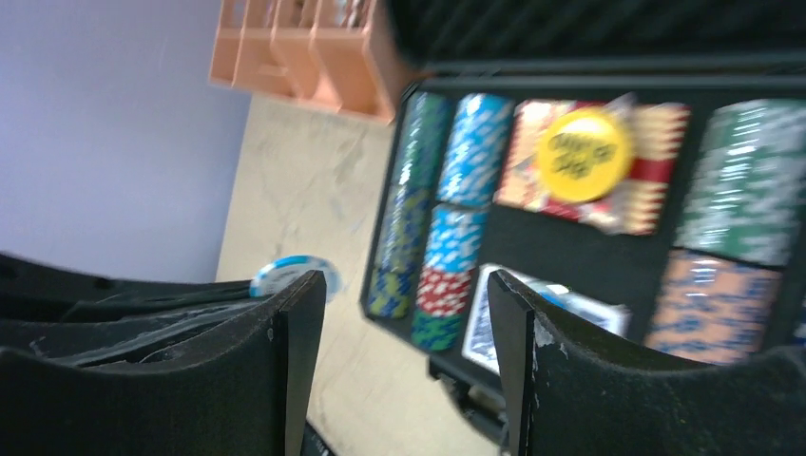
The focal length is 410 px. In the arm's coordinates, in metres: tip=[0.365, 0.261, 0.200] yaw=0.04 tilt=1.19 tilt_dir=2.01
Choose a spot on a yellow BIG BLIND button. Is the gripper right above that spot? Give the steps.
Yellow BIG BLIND button: at (583, 161)
Spot straight below the gripper: (561, 280)
Offset right in the picture ≈ 0.026 m
Offset up in the picture ≈ 0.061 m
Picture right, in the arm's axes = (cos(yaw), sin(yaw)) = (cos(0.04), sin(0.04)) = (0.999, 0.040)
Picture up, in the arm's axes = (-sin(yaw), cos(yaw)) = (-0.040, 0.999)
Move = offset right × picture right + offset up × picture up = 0.026 × (0.999, 0.040) + 0.061 × (-0.040, 0.999) = (0.024, 0.062) m
Goal = tip + move = (0.365, 0.261) + (0.024, 0.062) = (0.389, 0.323) m
Length of the move = √(0.024² + 0.062²) = 0.066 m
Lined up (within 0.02 m)? 0.066 ≥ 0.02, so no
